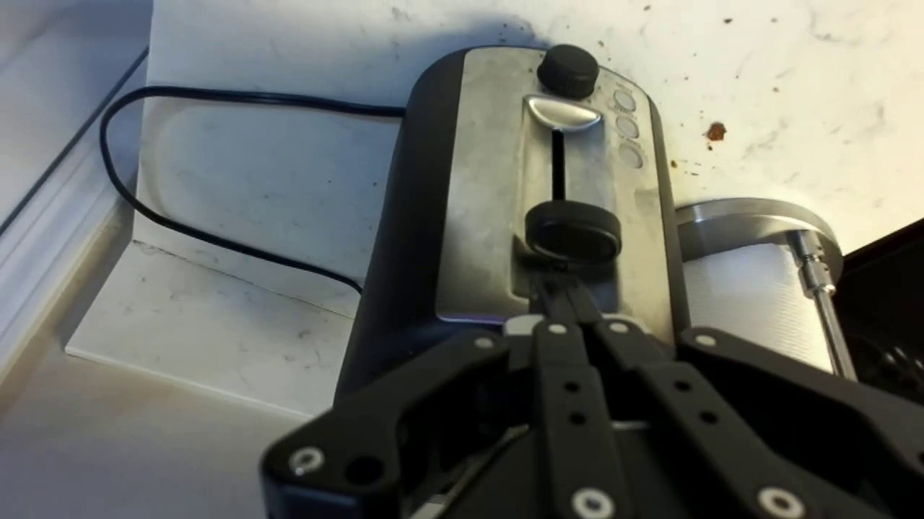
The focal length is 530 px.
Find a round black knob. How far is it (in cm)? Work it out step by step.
Position in the image: (569, 69)
Edge pixels: (541, 62), (596, 80)
Apparent size = √((596 − 541)² + (80 − 62)²) = 58 px
Actual size ≈ 2.6 cm
Depth = focal length × actual size ÷ apparent size = 530 × 2.6 ÷ 58 = 23.8 cm
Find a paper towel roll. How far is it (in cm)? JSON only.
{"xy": [748, 301], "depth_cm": 34.5}
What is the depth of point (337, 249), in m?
0.44
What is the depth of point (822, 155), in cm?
31.9
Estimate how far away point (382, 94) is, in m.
0.32
